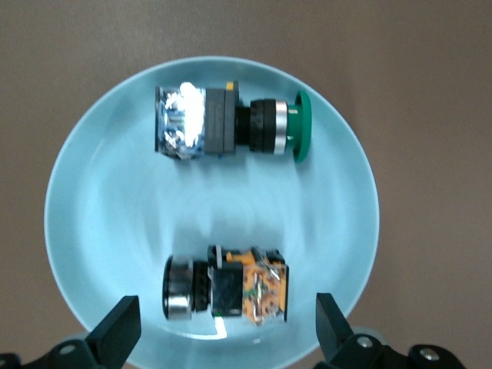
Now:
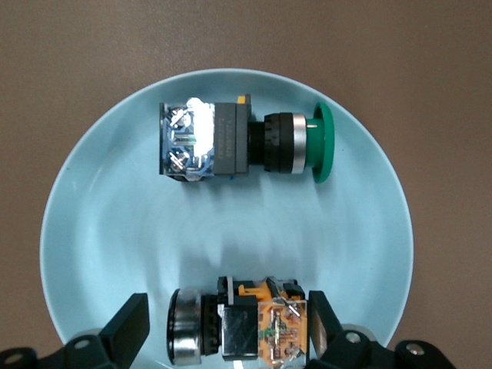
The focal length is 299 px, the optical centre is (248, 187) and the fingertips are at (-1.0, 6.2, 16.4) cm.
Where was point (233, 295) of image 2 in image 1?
[222, 260]
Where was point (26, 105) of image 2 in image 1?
[26, 85]
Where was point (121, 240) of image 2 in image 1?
[120, 211]
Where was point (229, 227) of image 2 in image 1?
[218, 201]
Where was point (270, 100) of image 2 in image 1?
[256, 86]
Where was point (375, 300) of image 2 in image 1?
[344, 269]
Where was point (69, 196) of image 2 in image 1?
[71, 171]
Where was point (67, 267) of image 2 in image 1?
[70, 237]
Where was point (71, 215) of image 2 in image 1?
[73, 189]
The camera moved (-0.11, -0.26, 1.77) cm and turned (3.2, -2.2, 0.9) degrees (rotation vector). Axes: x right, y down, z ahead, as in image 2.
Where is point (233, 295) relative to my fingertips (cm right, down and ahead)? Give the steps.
In image 1: (222, 260)
Lens distortion: small
With the camera's turn undone = (222, 260) rotated by (-3.2, 2.2, -0.9) degrees = (235, 278)
Parallax in y = 278 - 295 = -17 px
Pixels from centre = 278 - 187 = 91 px
Depth = (focal length × move down - pixels from centre × move ahead) / parallax = (299 × (-0.26) - 91 × 1.77) / (-17) = (-77.74 - 161.07) / (-17) = -238.81 / (-17) = 14.0 cm
Right of the camera = (x - centre x) × depth / focal length = (233 - 248) × 14.0 / 299 = -0.7 cm
Down from the camera = (y - centre y) × depth / focal length = (295 - 187) × 14.0 / 299 = 5.1 cm
Offset = (right, down, depth) - fingertips = (-0.7, 5.1, 14.0) - (-1.0, 6.2, 16.4) = (0.3, -1.1, -2.4) cm
Between the fingers? maybe
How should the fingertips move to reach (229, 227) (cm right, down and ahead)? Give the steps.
In image 1: (218, 201)
Lens distortion: small
With the camera's turn undone = (218, 201) rotated by (-3.2, 2.2, -0.9) degrees = (230, 218)
Parallax in y = 218 - 227 = -9 px, too small to triangulate
Depth ≈ 16.3 cm
Right of the camera = (x - centre x) × depth / focal length = (229 - 248) × 16.3 / 299 = -1.0 cm
Down from the camera = (y - centre y) × depth / focal length = (227 - 187) × 16.3 / 299 = 2.2 cm
Offset = (right, down, depth) - fingertips = (-1.0, 2.2, 16.3) - (-1.0, 6.2, 16.4) = (0.0, -4.0, -0.1) cm
Between the fingers? no
